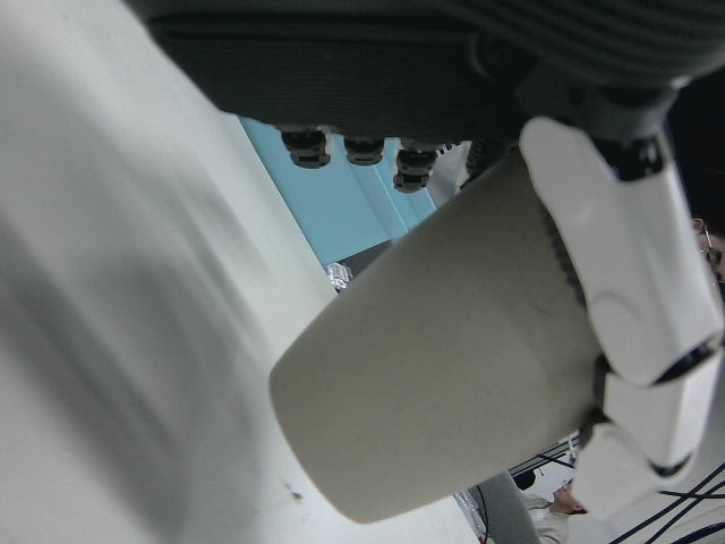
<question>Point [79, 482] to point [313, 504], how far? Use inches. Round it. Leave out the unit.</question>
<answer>5</answer>
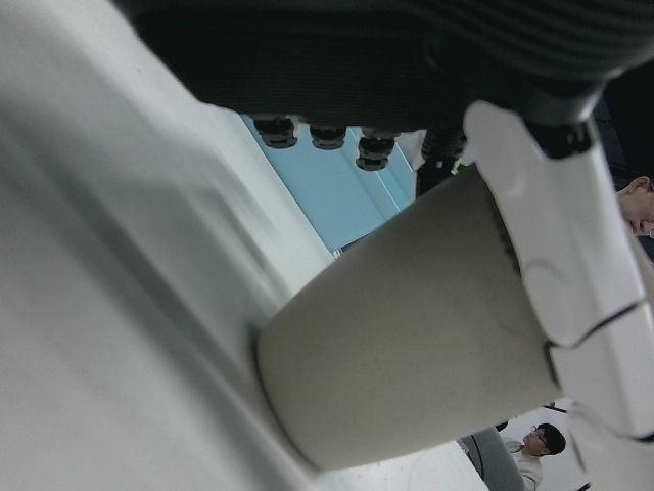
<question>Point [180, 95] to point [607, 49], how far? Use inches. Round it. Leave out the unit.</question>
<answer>10</answer>
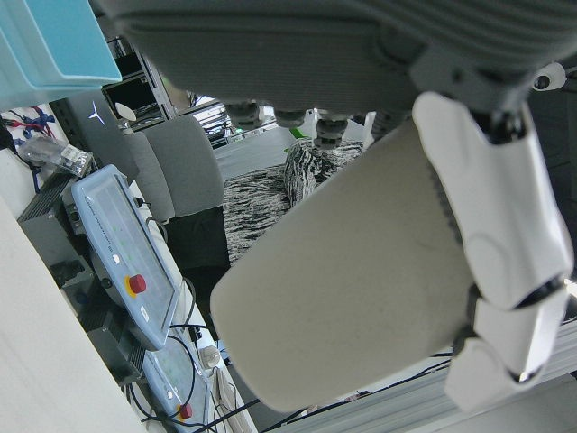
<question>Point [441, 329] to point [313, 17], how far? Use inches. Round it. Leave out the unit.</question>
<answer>3</answer>
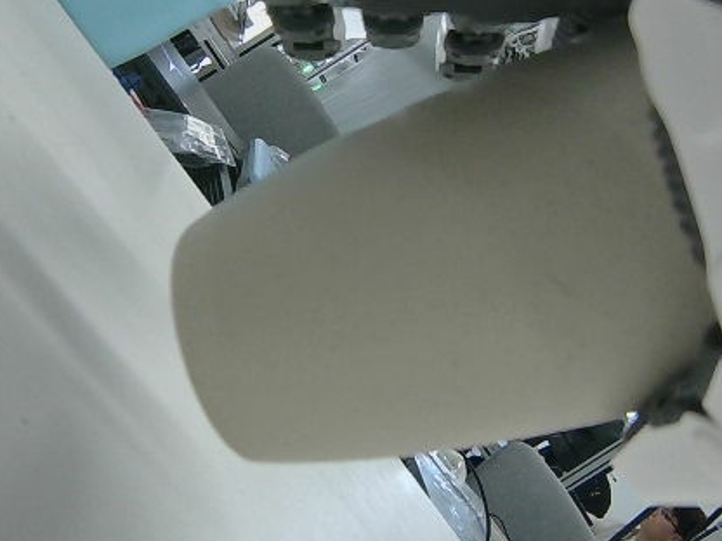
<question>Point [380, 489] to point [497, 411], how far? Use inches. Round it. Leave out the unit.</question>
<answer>15</answer>
